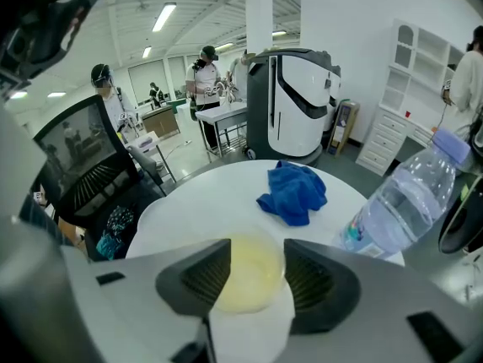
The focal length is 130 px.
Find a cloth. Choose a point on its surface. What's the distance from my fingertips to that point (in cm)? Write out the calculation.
Where the fingertips would meet: at (247, 235), depth ≈ 10.7 cm
Cloth: at (293, 192), depth ≈ 19.2 cm
Forward = object depth - fingertip depth = 19.2 - 10.7 = 8.5 cm
Right of the fingertips ≈ 6.7 cm
Down from the fingertips ≈ -2.8 cm
Straight-line distance = √(forward² + right² + down²) = √(8.5² + 6.7² + (-2.8)²) = 11.2 cm
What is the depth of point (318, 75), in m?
0.660
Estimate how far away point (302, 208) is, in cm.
18.8
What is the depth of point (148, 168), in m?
0.351
